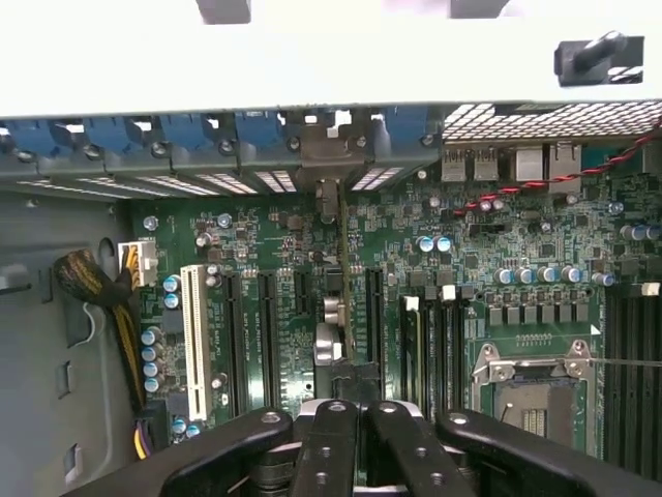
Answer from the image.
Query: How far from the point at <604, 323> is the point at <447, 192>? Use millimeters.
Result: 125
Query: What depth would a depth sensor at the camera report for the point at <464, 151>? Use millimeters.
Result: 217
Query: What's the camera depth reading for the point at <461, 438>? Use millimeters.
Result: 96
Query: Camera-to-point at <491, 123> range? Use millimeters.
Result: 169
